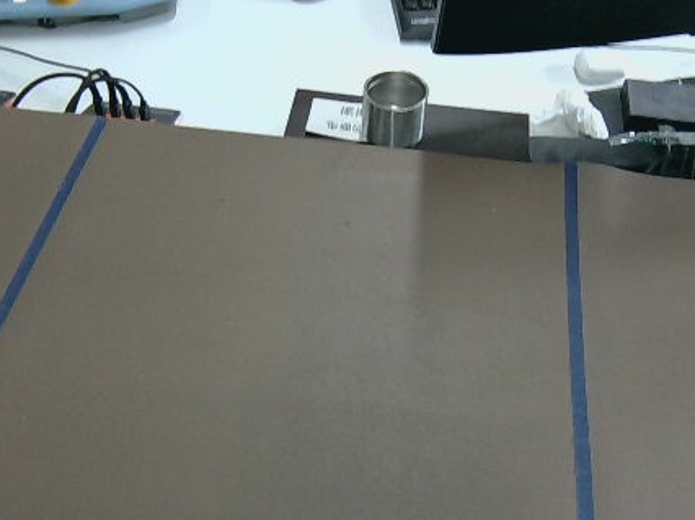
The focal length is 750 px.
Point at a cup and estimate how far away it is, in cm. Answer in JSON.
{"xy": [392, 95], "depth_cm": 66.0}
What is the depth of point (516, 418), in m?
0.490
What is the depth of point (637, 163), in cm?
75.1
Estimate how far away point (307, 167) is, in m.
0.617
